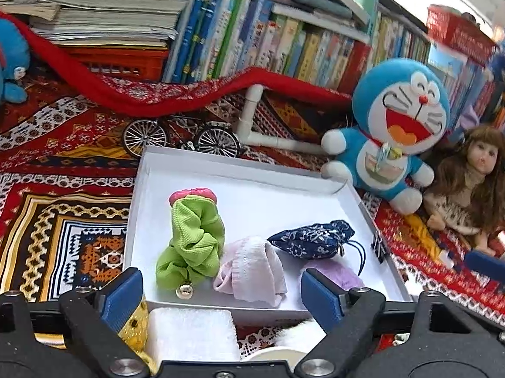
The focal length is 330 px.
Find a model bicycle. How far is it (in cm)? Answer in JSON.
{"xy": [182, 135], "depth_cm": 48.0}
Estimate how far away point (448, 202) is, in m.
0.528
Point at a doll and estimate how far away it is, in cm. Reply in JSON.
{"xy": [475, 180], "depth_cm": 50.0}
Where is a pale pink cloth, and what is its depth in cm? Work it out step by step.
Pixel: (252, 270)
Edge pixels: (245, 301), (265, 239)
Size in pixels = sqrt((265 - 245)**2 + (301 - 239)**2) = 65 px
True size ~ 5.8 cm
Distance from the camera = focal length * true size / size in pixels = 330 * 5.8 / 65 = 29.4 cm
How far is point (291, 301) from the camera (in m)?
0.305
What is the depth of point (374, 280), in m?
0.351
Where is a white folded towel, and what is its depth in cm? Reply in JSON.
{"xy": [191, 334], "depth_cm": 21.0}
